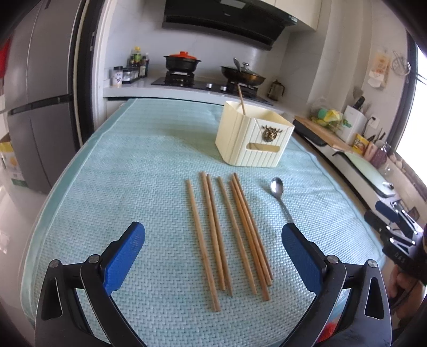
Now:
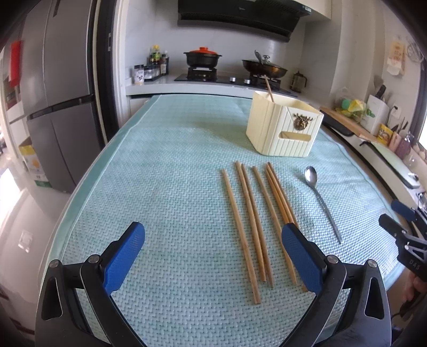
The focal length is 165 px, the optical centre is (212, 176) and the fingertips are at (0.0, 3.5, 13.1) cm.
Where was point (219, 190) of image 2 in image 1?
[182, 201]
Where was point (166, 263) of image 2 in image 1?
[131, 271]
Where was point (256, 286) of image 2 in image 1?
[215, 294]
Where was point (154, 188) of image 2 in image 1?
[122, 197]
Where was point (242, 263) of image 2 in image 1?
[202, 273]
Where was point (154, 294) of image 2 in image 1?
[121, 299]
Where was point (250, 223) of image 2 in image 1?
[211, 233]
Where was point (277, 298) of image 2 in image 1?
[237, 306]
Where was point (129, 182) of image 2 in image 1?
[98, 190]
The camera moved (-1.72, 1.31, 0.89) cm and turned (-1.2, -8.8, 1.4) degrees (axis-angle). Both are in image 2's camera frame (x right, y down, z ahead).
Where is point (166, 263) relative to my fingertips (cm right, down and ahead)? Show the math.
Same point in image 1: (131, 271)
Lens distortion: too large to triangulate
Depth ≈ 16.7 cm
Right of the camera ≈ -5.2 cm
Down from the camera ≈ 10.1 cm
Offset = (right, down, depth) − fingertips = (-5.2, 10.1, 16.7) − (0.0, 3.5, 13.1) = (-5.2, 6.6, 3.6) cm
Is that point where the fingertips would close? no
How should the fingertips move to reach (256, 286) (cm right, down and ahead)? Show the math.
Same point in image 1: (215, 294)
Lens distortion: too large to triangulate
Depth ≈ 14.7 cm
Right of the camera ≈ 4.8 cm
Down from the camera ≈ 12.0 cm
Offset = (right, down, depth) − fingertips = (4.8, 12.0, 14.7) − (0.0, 3.5, 13.1) = (4.8, 8.5, 1.6) cm
Is that point where the fingertips would close? no
